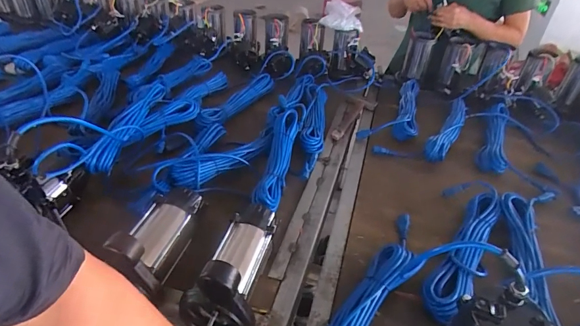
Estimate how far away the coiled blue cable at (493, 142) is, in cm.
108.7
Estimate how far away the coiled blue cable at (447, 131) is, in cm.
109.1
